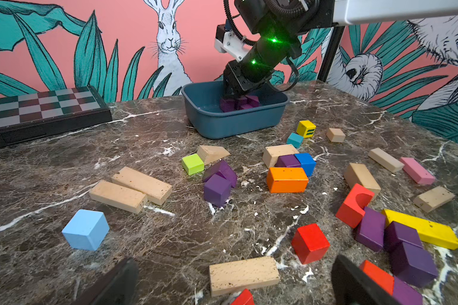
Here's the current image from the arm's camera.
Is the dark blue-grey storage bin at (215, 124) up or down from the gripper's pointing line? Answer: down
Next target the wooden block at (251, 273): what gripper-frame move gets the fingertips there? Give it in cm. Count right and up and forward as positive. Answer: 1.9, -11.7, 7.4
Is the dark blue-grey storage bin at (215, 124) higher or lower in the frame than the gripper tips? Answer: higher
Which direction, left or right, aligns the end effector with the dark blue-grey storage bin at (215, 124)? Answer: left
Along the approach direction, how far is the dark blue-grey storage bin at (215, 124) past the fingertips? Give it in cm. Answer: 32.3
